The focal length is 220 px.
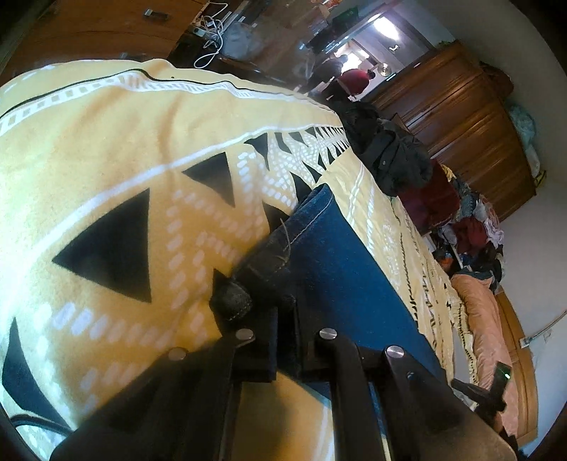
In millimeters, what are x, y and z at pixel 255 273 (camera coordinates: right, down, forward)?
(-14, 20, 110)

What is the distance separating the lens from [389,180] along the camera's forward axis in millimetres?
784

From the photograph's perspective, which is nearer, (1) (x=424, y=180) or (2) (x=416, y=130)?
(1) (x=424, y=180)

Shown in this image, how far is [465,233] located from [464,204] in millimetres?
269

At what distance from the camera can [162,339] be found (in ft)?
0.22

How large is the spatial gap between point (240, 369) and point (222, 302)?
1.52 inches

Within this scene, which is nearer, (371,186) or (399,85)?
(371,186)

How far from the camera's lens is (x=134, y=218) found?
7.4 cm

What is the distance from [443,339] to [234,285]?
81.5 cm

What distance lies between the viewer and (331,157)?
0.40 metres

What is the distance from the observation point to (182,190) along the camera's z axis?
0.10 metres

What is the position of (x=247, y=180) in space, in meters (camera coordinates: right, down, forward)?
(-0.027, -0.040, 0.156)

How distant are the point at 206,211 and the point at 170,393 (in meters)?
0.09

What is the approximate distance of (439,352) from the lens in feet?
1.45

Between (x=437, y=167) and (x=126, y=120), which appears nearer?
(x=126, y=120)

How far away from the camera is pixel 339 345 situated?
7.1cm

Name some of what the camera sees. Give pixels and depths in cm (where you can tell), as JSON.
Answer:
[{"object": "wooden wardrobe", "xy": [471, 117]}, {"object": "peach pillow", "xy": [486, 319]}, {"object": "yellow patterned blanket", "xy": [106, 149], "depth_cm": 6.9}]

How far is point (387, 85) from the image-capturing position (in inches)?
69.29
